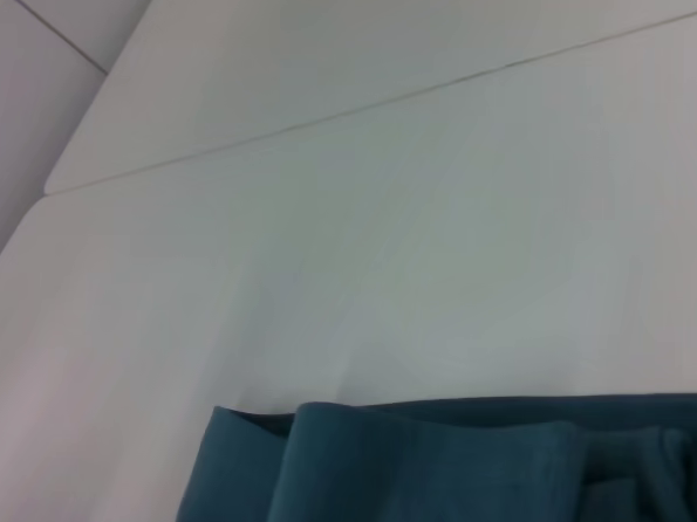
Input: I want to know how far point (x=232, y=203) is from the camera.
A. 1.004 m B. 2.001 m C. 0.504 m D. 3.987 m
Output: C
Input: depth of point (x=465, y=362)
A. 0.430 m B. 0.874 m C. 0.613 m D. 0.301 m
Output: D
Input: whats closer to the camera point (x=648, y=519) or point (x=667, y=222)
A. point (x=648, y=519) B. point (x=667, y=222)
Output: A
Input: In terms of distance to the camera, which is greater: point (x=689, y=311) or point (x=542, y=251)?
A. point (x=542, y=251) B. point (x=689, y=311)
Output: A
